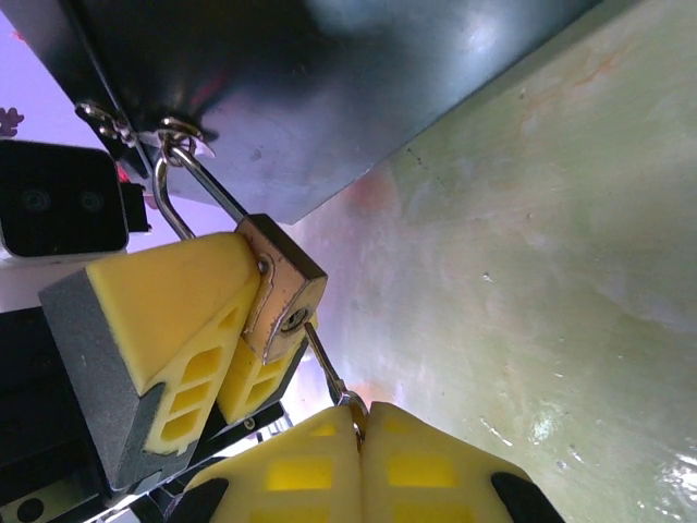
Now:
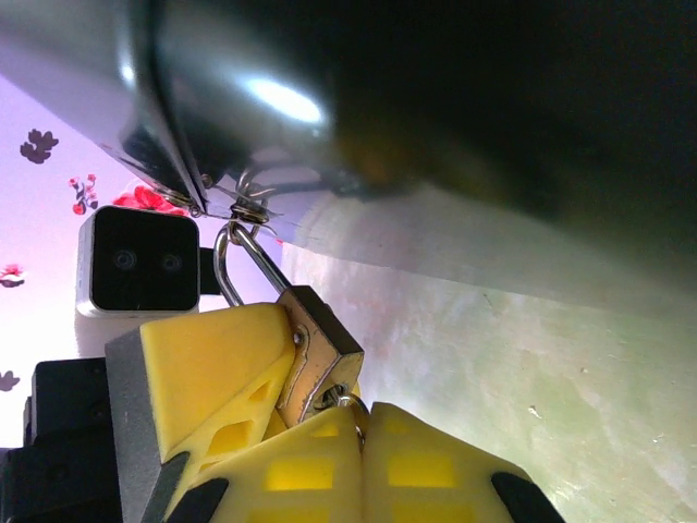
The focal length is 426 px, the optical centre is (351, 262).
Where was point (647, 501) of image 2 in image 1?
[591, 325]
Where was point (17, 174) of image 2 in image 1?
out of view
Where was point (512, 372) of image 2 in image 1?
[466, 246]
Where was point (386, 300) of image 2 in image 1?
[353, 223]
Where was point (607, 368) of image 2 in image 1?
[550, 204]
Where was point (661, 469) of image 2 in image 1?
[603, 286]
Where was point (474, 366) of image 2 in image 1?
[432, 255]
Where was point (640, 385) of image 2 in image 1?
[582, 208]
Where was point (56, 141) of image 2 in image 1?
[21, 117]
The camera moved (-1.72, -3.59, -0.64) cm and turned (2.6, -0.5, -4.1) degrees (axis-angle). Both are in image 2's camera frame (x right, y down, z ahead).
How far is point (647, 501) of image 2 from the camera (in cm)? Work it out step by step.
In image 1: (591, 325)
Lens distortion: small
With the camera's turn undone = (591, 325) rotated by (-2.6, 0.5, 4.1) degrees = (592, 363)
Disparity in y = 363 - 501 = -138 px
Pixels from centre = 363 - 262 = 101 px
Depth = (focal length * move down - pixels from centre * move ahead) / disparity = (426 * (-3.59) - 101 * (-0.64)) / (-138) = (-1529.34 - (-64.64)) / (-138) = -1464.7 / (-138) = 10.6 cm
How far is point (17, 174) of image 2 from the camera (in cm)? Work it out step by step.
In image 1: out of view, so can't triangulate
Estimated depth: about 66.9 cm
